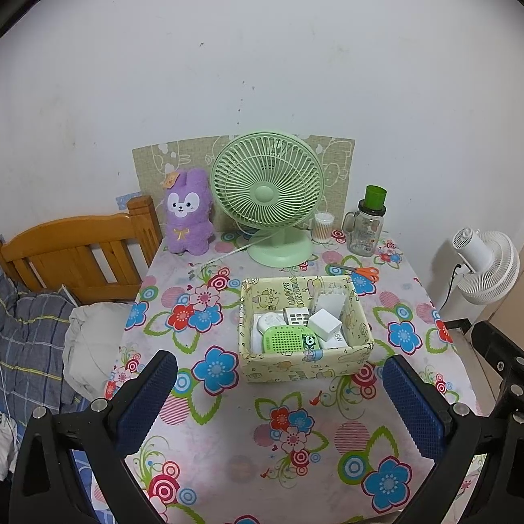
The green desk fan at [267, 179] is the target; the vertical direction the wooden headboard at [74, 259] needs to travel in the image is up.
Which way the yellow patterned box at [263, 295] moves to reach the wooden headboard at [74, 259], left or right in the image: left.
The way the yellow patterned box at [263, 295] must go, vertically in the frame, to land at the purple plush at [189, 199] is up.
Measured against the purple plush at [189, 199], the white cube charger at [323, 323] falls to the right in the image.
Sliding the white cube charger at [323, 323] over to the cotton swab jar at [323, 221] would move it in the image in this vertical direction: up.
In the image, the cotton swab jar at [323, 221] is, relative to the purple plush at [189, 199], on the right.
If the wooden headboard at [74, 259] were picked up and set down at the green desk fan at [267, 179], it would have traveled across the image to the right.
